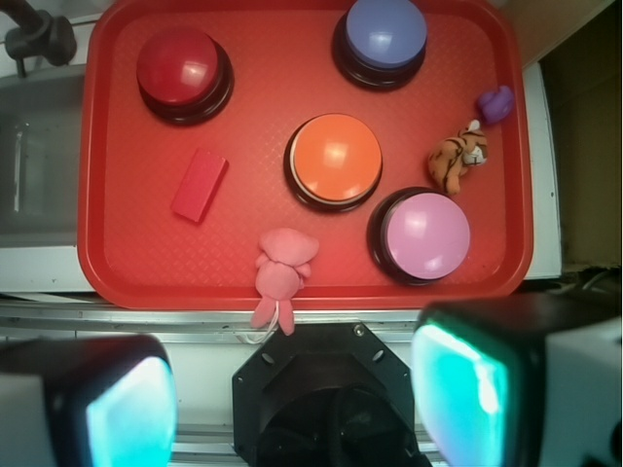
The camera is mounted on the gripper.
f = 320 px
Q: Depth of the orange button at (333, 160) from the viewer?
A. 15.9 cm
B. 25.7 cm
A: B
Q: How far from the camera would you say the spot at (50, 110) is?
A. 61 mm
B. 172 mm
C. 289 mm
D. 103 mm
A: C
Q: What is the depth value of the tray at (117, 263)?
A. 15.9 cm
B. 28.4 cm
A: B
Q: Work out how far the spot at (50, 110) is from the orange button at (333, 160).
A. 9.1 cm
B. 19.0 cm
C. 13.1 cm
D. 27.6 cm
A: D
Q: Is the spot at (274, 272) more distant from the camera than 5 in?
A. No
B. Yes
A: B
